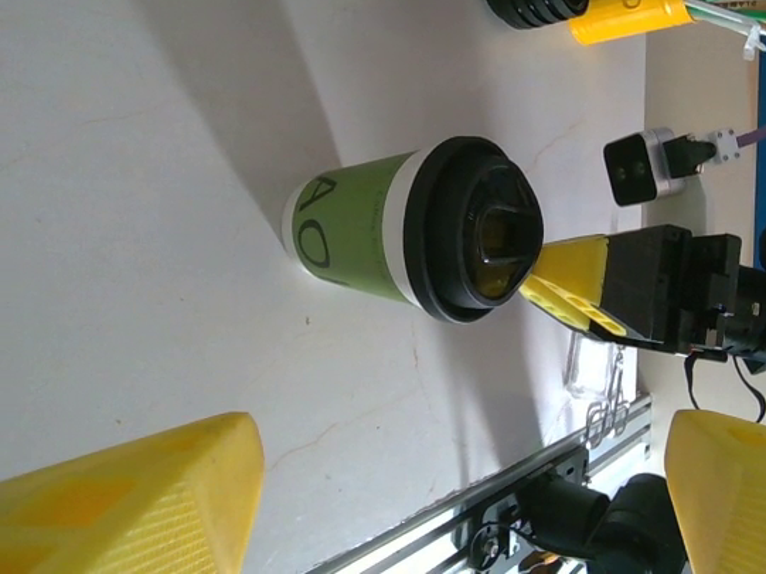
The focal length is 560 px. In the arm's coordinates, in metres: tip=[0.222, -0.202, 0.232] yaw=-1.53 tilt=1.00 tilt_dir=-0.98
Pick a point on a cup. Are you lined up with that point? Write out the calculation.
Cup: at (435, 230)
Spot straight below the gripper: (42, 325)
Gap right in the picture ≈ 0.107 m
Gap up in the picture ≈ 0.038 m
Picture right, in the arm's axes = (cos(yaw), sin(yaw)) = (cos(-1.53), sin(-1.53)) = (0.041, -0.999)
Picture up, in the arm's axes = (-sin(yaw), cos(yaw)) = (0.999, 0.041)
Move = gap right × picture right + gap up × picture up = 0.107 × (0.041, -0.999) + 0.038 × (0.999, 0.041) = (0.042, -0.105) m
Goal = tip + move = (0.222, -0.202) + (0.042, -0.105) = (0.264, -0.307) m
Distance to move = √(0.042² + (-0.105)²) = 0.113 m
Lined up (within 0.02 m)? 0.113 ≥ 0.02, so no
